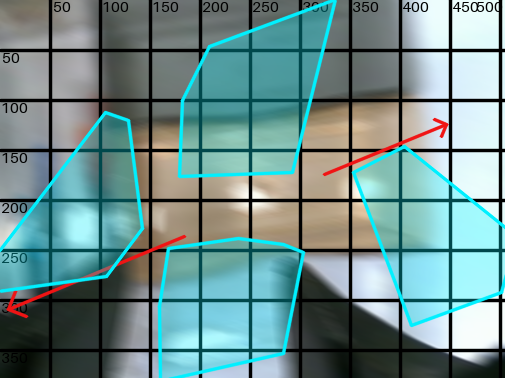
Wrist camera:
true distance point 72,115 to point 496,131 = 27.4 centimetres
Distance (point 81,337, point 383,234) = 25.5 centimetres
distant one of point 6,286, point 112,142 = Point 6,286
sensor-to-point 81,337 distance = 10.2 centimetres
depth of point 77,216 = 30.9 centimetres
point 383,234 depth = 32.7 centimetres
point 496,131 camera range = 34.0 centimetres
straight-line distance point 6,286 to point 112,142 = 12.8 centimetres
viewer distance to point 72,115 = 31.0 centimetres
